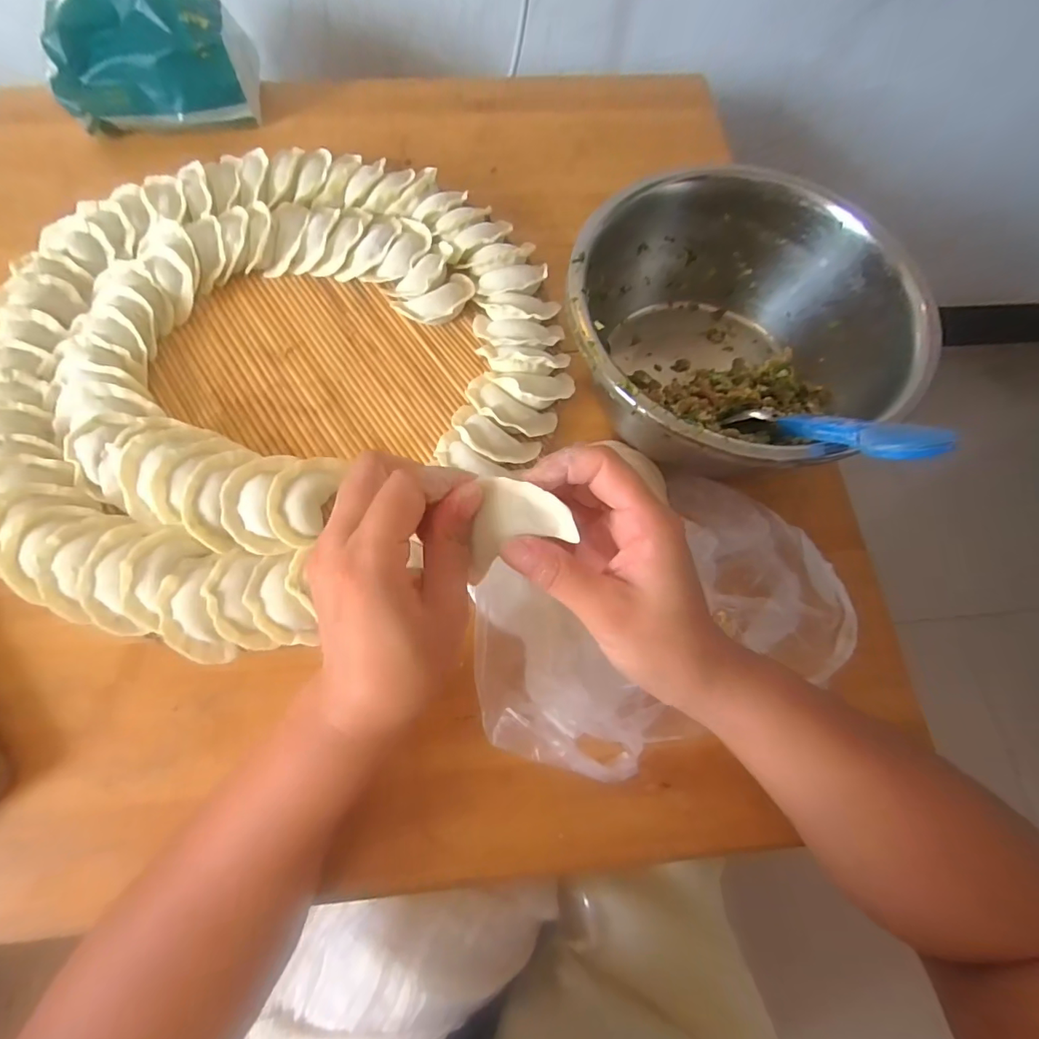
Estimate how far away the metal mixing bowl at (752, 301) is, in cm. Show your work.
Opposite edges: (568, 319), (940, 319)
Real size ~ 24.7 cm
Size in the image = 940 - 568 = 372 px
Focal length ~ 520 px
Distance from the camera = focal length * real size / size in the image = 520 * 24.7 / 372 = 34.5 cm
